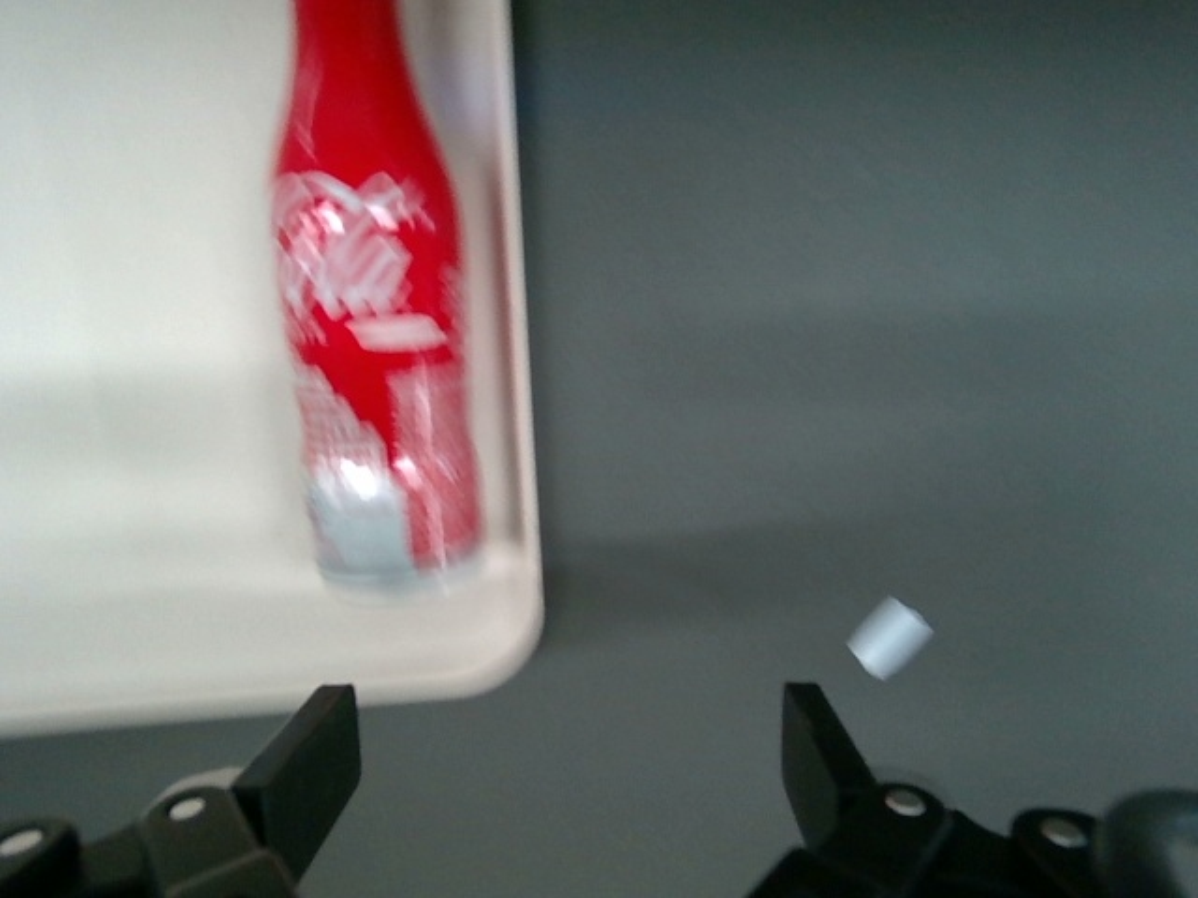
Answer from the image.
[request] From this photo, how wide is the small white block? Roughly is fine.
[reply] 30mm.
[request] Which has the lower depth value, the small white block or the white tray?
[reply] The white tray.
